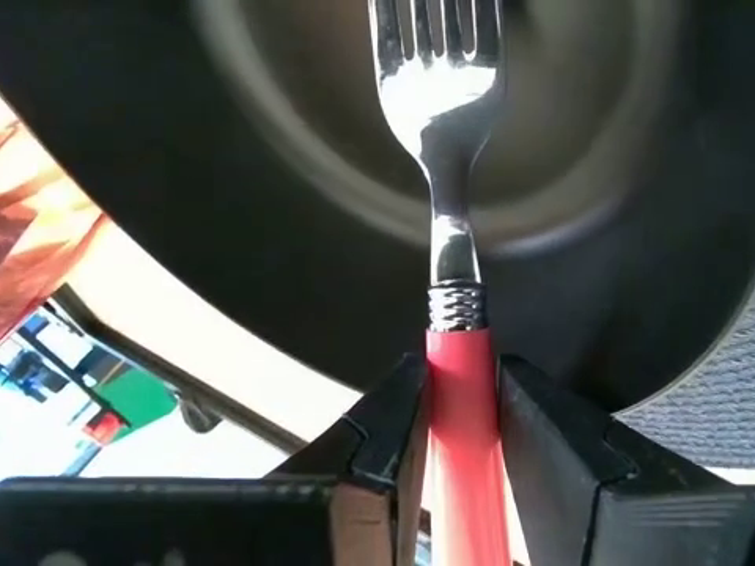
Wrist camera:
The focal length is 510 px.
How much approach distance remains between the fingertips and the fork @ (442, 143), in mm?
9
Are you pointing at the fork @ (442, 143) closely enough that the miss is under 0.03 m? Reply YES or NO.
NO
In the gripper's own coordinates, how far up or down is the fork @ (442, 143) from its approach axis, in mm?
up 48
